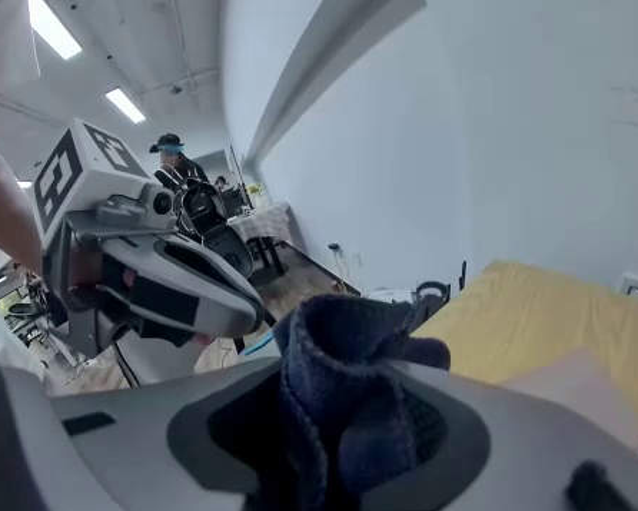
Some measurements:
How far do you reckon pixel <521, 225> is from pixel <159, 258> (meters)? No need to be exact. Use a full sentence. Pixel <521, 225> and pixel <159, 258> are 0.57 m apart.
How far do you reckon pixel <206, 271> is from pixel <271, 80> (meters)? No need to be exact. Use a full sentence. Pixel <206, 271> and pixel <271, 80> are 1.38 m apart.
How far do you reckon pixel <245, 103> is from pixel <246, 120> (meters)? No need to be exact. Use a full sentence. Pixel <245, 103> and pixel <246, 120> are 0.21 m apart.
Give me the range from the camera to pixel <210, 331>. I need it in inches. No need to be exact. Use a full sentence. Pixel <210, 331> sits 5 in from the camera.
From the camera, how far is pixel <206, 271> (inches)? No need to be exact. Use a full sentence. The range from the camera to pixel <206, 271> is 6 in.
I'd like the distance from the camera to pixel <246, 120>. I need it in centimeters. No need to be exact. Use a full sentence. The camera is separated from pixel <246, 120> by 196 cm.
